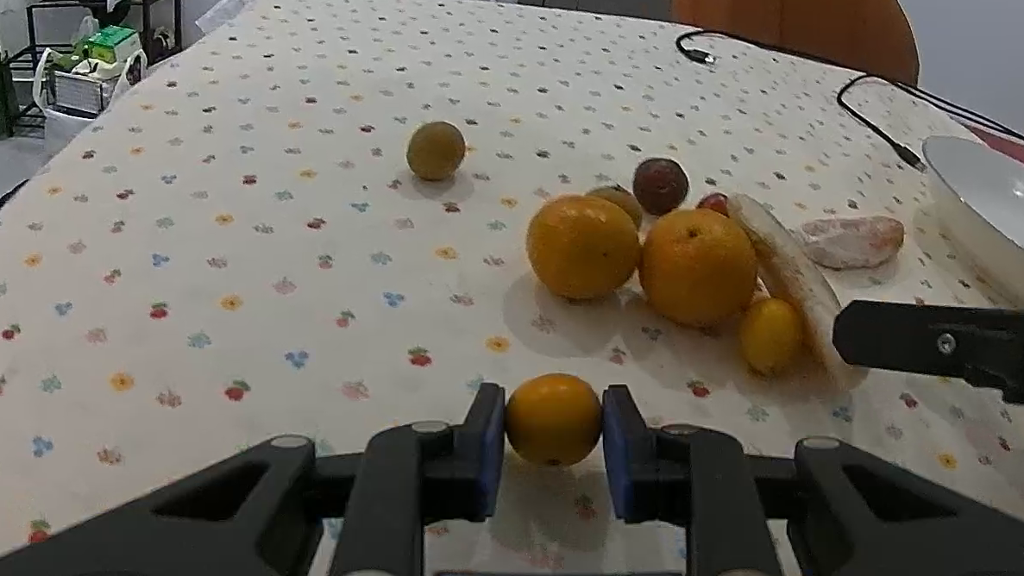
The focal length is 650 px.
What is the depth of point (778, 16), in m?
0.79
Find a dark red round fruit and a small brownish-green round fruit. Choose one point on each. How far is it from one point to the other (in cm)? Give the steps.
Dark red round fruit: pixel (662, 184), depth ≈ 28.5 cm
Small brownish-green round fruit: pixel (436, 145), depth ≈ 27.1 cm
Offset in the image plane ≈ 10.0 cm
Depth offset = 28.5 − 27.1 = 1.4 cm
Distance = √(offset in the image plane² + depth offset²) = √(10.0² + 1.4²) = 10.1 cm
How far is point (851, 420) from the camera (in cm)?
20.1
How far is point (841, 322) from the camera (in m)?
0.18
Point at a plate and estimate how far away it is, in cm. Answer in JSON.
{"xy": [988, 196], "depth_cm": 38.7}
